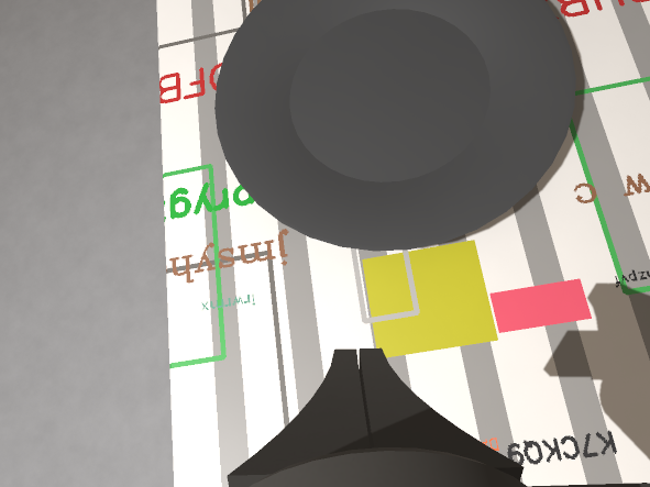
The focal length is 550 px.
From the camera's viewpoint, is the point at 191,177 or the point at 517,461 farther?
the point at 191,177

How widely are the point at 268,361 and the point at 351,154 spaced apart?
0.149 m

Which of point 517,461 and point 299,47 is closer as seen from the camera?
point 517,461

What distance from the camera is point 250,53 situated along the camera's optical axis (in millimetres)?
409

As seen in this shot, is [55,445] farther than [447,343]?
Yes

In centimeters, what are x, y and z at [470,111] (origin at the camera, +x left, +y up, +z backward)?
(-9.9, 9.0, -37.6)

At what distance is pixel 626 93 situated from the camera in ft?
1.200

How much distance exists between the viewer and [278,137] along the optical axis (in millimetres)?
388

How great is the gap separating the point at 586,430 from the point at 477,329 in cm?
7.9

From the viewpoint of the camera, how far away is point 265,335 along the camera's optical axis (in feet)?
1.161

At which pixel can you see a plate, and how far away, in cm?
[394, 104], 38.7 cm

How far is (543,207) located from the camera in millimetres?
351

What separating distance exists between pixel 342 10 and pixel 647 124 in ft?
0.745

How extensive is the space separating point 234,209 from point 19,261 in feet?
4.175

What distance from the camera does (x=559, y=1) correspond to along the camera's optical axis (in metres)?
0.396

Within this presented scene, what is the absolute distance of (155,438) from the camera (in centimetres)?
123.1

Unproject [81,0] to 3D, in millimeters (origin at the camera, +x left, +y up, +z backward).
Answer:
(738, 738, -1682)

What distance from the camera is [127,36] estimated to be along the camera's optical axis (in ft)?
5.277
